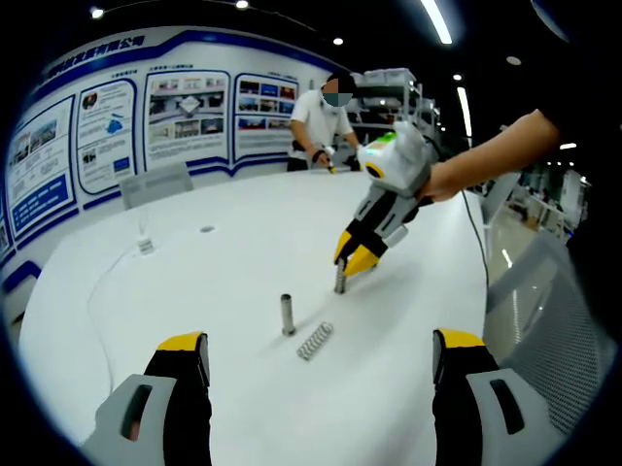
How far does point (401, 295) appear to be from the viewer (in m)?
0.288

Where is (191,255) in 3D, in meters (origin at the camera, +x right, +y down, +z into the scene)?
(-0.254, 0.037, 0.364)

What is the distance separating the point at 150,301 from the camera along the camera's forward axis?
0.768 feet

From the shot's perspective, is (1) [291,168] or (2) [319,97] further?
(1) [291,168]

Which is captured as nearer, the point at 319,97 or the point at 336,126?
the point at 319,97

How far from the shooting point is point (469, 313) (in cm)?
23.8

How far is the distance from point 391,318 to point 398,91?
273.7 cm

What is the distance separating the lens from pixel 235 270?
13.13 inches

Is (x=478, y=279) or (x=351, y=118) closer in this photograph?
(x=478, y=279)

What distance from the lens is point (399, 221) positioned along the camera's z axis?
0.755ft

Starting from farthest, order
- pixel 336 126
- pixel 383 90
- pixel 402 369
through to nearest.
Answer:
pixel 383 90
pixel 336 126
pixel 402 369

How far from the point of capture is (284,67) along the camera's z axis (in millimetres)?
1982

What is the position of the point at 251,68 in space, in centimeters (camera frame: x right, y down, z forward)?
(-76.3, -197.0, 170.2)

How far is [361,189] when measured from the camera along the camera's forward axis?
0.919 metres

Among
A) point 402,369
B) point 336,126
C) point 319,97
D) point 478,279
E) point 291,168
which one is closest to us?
point 402,369

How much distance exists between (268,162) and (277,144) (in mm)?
276

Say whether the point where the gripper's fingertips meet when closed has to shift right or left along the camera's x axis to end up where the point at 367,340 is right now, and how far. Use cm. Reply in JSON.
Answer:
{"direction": "right", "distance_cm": 5.7}

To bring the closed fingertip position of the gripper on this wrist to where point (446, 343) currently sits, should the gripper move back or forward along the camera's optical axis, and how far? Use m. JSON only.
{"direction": "back", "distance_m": 0.037}

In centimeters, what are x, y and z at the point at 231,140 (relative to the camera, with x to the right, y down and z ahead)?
(-94.9, -108.8, 197.9)

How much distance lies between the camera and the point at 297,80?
7.297 feet

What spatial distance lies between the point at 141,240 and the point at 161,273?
4.52 inches

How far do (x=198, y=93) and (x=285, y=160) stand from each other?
1.468m

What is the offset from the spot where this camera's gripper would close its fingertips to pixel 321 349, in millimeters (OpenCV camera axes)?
(1, 67, 90)

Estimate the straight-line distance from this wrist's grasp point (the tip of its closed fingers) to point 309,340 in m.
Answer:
0.109

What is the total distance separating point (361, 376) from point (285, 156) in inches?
108.86

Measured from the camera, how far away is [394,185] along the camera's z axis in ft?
0.752

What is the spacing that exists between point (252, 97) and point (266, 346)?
8.356 feet
